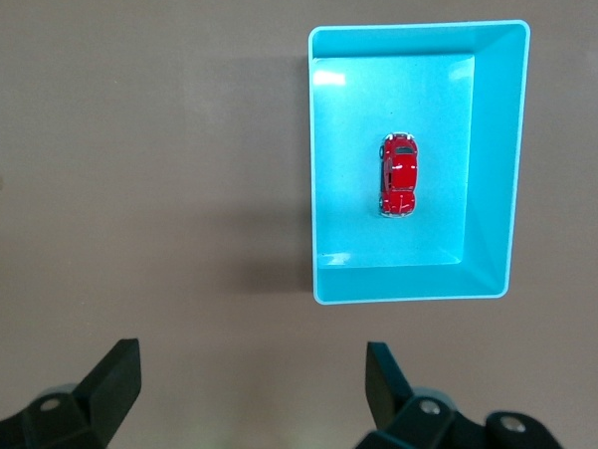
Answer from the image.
1. Along the gripper's pointing direction, would the toy at (397, 152) lie beyond a 84 cm advance?
A. Yes B. No
B
2. Operator question: is the toy at (397, 152) on the right of the gripper?
A. No B. Yes
B
3. Find the gripper-frame vertical offset from the pointing axis to the toy at (397, 152).
A. 9.7 cm down B. 9.7 cm up
B
